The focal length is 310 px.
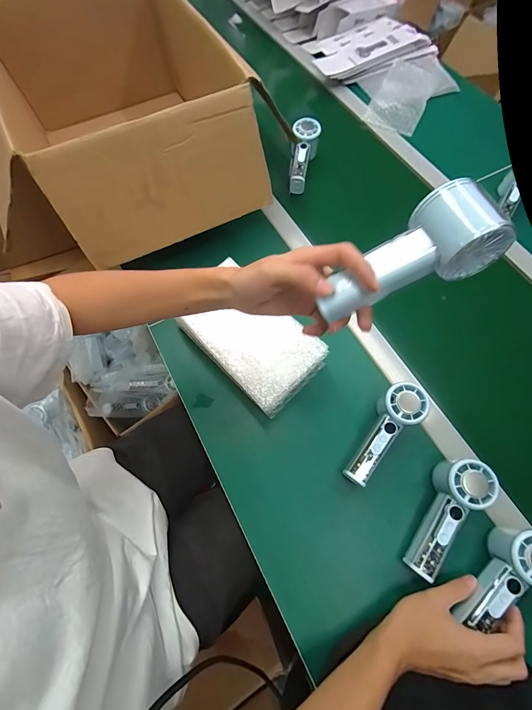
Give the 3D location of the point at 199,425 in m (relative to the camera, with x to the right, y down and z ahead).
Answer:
(-0.101, 0.107, 0.476)

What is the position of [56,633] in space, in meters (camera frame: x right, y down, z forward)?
(-0.139, 0.184, 0.208)

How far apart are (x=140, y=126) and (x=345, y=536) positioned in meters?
0.603

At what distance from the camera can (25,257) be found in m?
0.484

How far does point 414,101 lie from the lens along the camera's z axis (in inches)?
28.76

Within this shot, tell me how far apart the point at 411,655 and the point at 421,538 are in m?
0.114

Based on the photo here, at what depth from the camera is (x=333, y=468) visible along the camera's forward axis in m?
0.448

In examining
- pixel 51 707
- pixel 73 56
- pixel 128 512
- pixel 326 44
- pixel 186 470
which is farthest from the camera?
pixel 326 44

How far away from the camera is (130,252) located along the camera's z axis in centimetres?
51.3

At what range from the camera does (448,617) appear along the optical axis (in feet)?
1.126

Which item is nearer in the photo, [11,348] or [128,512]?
[11,348]

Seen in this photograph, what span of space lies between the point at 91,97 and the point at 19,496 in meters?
0.870

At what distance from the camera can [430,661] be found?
32.6cm

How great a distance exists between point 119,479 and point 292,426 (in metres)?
0.282

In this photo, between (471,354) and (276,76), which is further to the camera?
(276,76)

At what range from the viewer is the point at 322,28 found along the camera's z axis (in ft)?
2.698

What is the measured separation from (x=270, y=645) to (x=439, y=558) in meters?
0.505

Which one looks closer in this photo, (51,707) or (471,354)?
(51,707)

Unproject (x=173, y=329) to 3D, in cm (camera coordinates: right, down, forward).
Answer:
(-15.8, -4.4, 53.7)

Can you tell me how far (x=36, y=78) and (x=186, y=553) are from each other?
3.136ft

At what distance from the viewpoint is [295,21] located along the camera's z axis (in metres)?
0.849

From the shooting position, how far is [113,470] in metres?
0.505

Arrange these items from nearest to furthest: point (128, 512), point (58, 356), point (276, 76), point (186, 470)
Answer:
point (58, 356) → point (128, 512) → point (186, 470) → point (276, 76)
